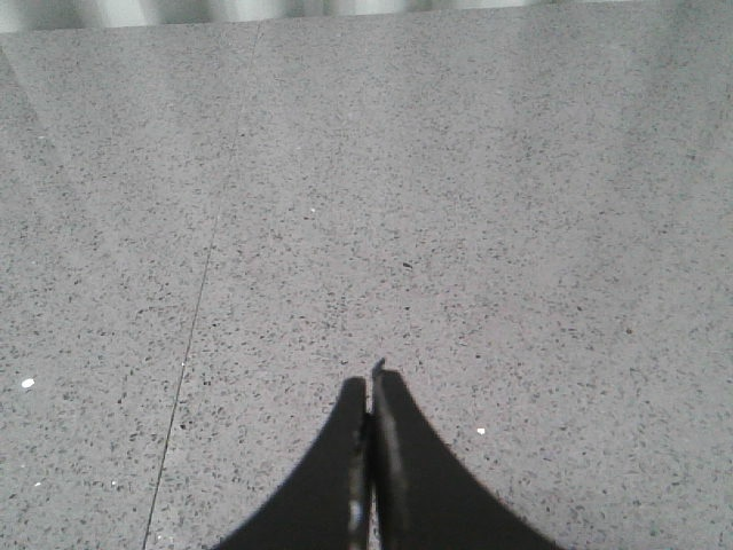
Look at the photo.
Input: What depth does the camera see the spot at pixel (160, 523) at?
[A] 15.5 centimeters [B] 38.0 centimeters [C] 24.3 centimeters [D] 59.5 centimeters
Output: C
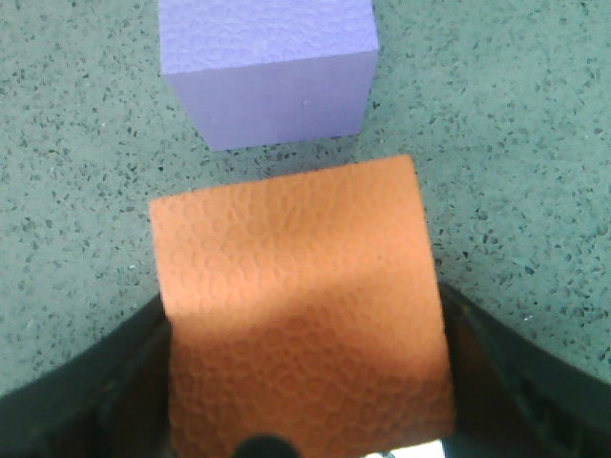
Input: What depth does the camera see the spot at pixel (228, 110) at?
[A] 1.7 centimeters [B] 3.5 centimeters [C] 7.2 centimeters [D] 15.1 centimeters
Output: D
